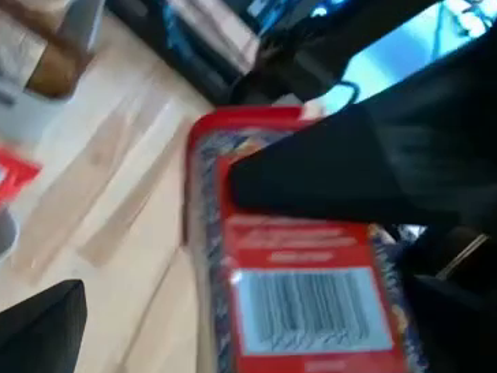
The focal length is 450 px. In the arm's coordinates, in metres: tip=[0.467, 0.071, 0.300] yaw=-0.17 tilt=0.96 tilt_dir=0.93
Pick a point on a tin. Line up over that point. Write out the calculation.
Tin: at (306, 312)
Spot straight below the gripper: (258, 301)
Gap right in the picture ~ -0.004 m
Gap up in the picture ~ -0.008 m
Picture right, in the arm's axes = (cos(yaw), sin(yaw)) = (cos(-0.17), sin(-0.17)) = (0.986, -0.169)
Picture up, in the arm's axes = (-sin(yaw), cos(yaw)) = (0.169, 0.986)
Move = gap right * picture right + gap up * picture up = -0.004 * (0.986, -0.169) + (-0.008) * (0.169, 0.986) = (-0.005, -0.007) m
Target = tip + move = (0.467, 0.071) + (-0.005, -0.007) = (0.462, 0.064) m
Length of the move = sqrt((-0.005)**2 + (-0.007)**2) = 0.009 m
Lined up before the move (within 0.02 m)? 0.009 < 0.02, so yes
